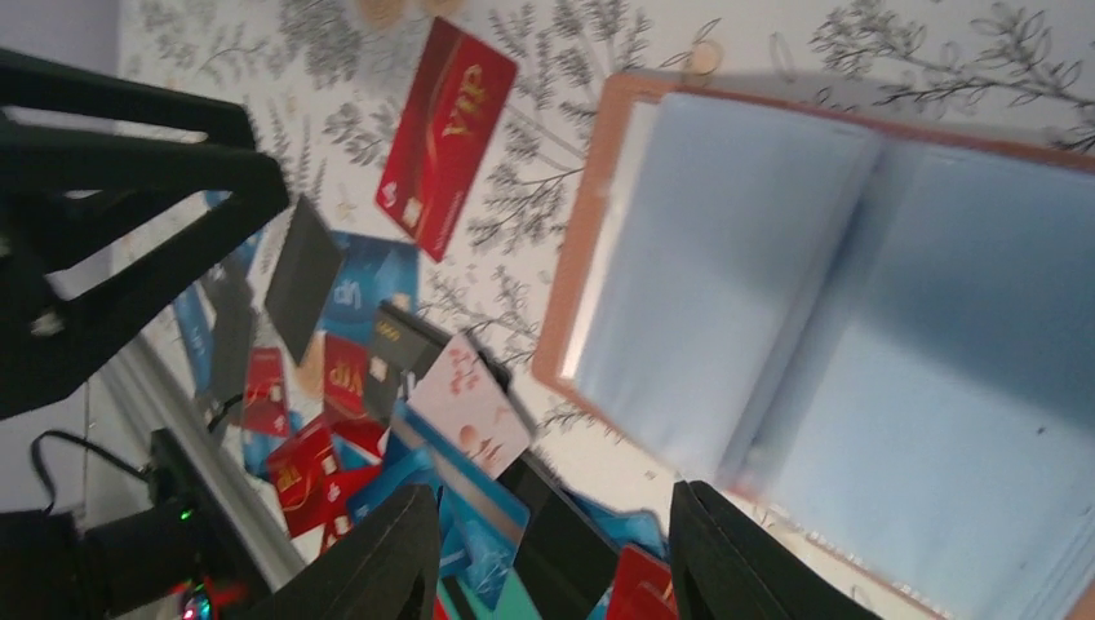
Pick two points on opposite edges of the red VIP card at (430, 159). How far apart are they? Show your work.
Actual span ~ 8.2 cm
Endpoints: (403, 227), (478, 40)
Apparent span = sqrt((478 - 403)**2 + (227 - 40)**2) = 201 px
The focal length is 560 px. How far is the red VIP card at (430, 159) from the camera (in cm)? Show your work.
Depth = focal length * actual span / apparent span = 560 * 8.2 / 201 = 22.8 cm
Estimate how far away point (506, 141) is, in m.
0.203
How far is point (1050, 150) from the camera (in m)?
0.113
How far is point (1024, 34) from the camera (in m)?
0.114
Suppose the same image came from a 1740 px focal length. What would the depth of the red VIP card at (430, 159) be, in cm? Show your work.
Depth = focal length * actual span / apparent span = 1740 * 8.2 / 201 = 71.0 cm
